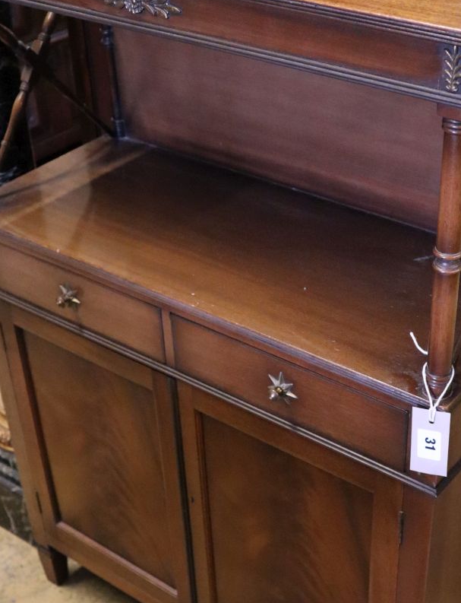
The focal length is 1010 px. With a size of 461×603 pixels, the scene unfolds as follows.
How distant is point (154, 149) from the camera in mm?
2026

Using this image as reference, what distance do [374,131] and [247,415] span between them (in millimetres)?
514

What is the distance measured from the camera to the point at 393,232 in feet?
5.57

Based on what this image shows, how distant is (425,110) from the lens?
1599 millimetres

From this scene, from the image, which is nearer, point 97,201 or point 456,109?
point 456,109

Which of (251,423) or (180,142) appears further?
(180,142)

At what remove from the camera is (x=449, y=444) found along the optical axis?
134 centimetres

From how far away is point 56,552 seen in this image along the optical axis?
7.24ft

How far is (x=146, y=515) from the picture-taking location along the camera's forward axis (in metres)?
1.91

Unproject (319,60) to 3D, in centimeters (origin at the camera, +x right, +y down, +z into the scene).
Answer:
(11, -29, 121)

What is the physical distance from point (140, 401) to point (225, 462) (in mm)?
196

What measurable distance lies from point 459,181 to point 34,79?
995 millimetres

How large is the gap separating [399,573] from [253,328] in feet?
1.41

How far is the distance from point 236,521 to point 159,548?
26 cm

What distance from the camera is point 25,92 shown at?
1.84 meters

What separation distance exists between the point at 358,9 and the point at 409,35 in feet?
0.25

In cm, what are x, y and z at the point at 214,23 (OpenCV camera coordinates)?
(-2, -36, 130)

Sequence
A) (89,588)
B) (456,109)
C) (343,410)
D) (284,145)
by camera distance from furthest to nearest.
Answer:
1. (89,588)
2. (284,145)
3. (343,410)
4. (456,109)

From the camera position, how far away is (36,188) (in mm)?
1935

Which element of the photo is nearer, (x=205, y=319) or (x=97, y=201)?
(x=205, y=319)

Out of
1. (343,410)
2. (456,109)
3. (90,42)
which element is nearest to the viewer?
(456,109)

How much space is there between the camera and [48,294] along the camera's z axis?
1.79 metres

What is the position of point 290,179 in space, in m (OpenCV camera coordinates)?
(0.11, -0.22, 1.83)
